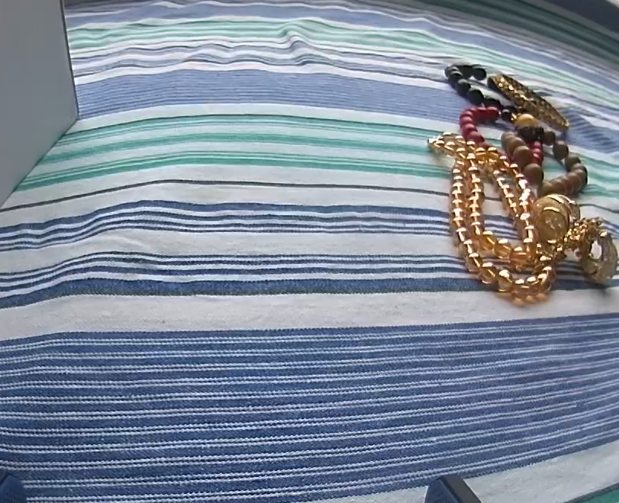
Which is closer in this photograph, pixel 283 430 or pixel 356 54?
pixel 283 430

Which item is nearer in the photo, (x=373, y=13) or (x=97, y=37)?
(x=97, y=37)

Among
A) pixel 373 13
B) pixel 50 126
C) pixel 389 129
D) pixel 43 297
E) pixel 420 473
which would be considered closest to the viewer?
pixel 420 473

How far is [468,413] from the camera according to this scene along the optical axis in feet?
0.421

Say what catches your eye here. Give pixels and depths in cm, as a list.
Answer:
- striped cloth [229, 390]: 12.1 cm

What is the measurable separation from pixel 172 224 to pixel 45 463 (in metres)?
0.097

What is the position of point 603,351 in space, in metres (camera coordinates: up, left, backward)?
(-0.032, -0.118, -0.157)

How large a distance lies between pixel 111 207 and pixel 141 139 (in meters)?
0.056

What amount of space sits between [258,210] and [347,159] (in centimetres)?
6.1

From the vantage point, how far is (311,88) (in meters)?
0.277

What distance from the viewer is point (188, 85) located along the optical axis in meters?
0.263

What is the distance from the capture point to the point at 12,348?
0.118m

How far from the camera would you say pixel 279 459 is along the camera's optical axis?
0.357 feet

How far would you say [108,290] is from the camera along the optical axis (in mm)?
140

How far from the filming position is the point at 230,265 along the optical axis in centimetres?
15.6

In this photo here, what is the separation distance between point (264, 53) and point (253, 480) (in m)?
0.291

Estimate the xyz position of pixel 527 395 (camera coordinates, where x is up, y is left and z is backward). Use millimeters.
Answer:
(-42, -72, -137)

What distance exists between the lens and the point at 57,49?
19.3 cm
